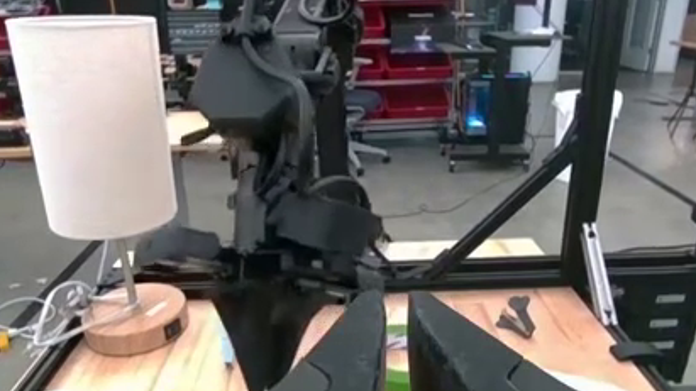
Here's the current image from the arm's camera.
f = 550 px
true distance the spot at pixel <684, 110> to the spot at pixel <39, 171> ... 5.440 m
direct distance the spot at pixel <215, 363>–the spot at pixel <43, 136> ... 0.333 m
estimated depth of the spot at pixel <684, 110> ... 4.868 m
